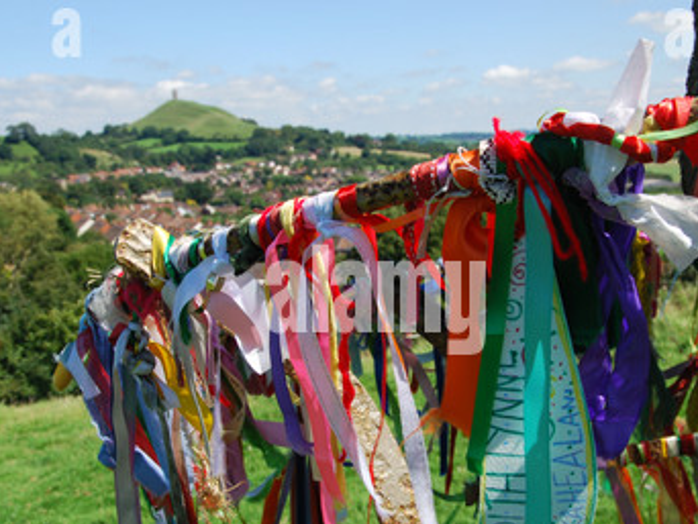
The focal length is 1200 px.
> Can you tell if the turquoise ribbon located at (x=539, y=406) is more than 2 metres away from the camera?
no
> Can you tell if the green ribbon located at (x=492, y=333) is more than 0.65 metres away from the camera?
yes
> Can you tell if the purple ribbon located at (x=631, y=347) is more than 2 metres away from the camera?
no
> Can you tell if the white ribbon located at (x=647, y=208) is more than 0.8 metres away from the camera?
yes
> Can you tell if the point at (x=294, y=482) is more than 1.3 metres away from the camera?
yes
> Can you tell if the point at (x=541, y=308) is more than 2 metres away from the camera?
no
